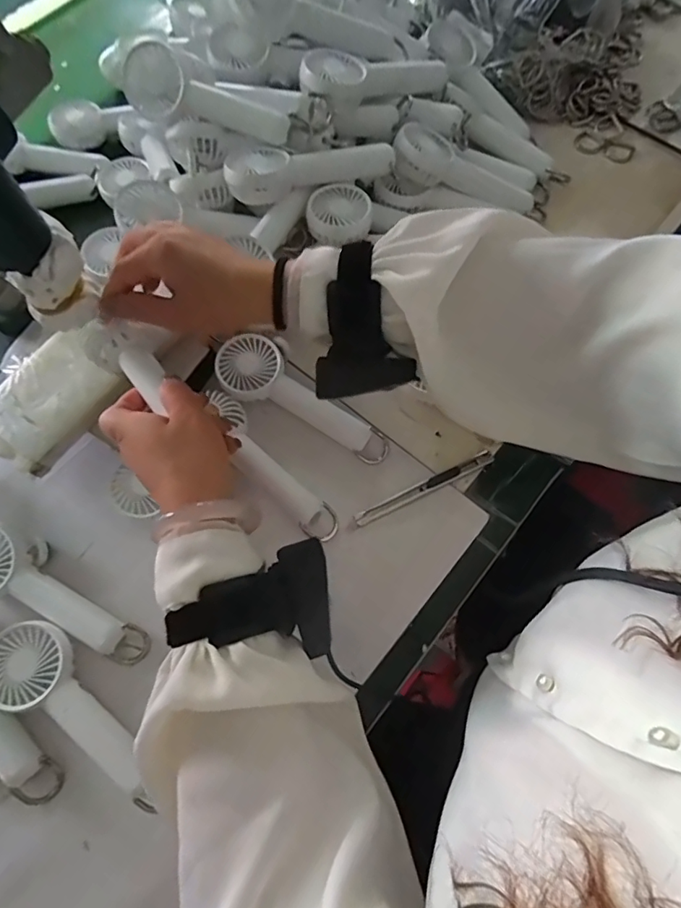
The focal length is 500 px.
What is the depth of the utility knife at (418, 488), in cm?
41.6
